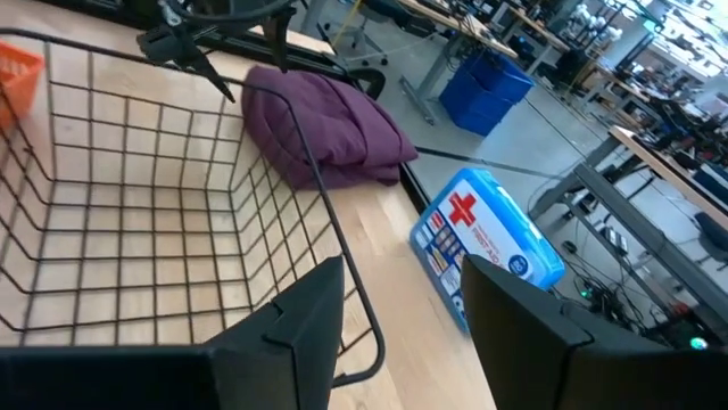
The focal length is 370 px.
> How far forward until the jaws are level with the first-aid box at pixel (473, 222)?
approximately 28.6 centimeters
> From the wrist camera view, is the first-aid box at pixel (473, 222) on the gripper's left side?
no
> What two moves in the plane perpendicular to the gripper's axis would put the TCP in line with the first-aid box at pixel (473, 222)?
11.0 centimeters to the right; 10.5 centimeters down
